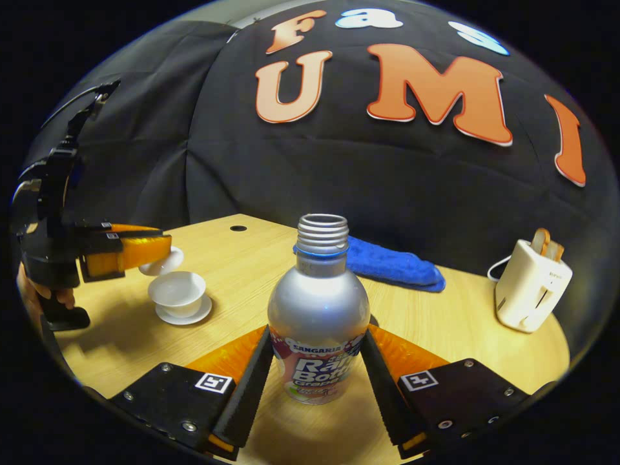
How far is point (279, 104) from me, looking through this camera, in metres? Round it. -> 0.41 m.
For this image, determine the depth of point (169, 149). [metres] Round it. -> 0.51 m.
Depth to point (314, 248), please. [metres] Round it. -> 0.09 m.
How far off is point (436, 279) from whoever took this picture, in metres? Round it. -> 0.31 m.
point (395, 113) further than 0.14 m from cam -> Yep.
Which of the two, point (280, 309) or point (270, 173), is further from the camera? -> Point (270, 173).
